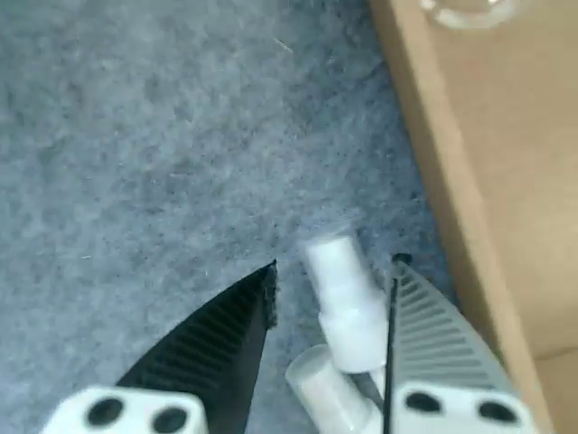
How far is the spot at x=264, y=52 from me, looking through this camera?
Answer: Approximately 12.2 centimetres.
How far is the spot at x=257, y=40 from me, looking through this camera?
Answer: Approximately 12.2 centimetres.
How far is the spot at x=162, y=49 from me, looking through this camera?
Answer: Approximately 12.5 centimetres.
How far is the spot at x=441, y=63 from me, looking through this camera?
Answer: Approximately 11.6 centimetres.
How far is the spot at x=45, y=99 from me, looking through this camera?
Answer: Approximately 13.2 centimetres.
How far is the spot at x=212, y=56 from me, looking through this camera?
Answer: Approximately 12.4 centimetres.
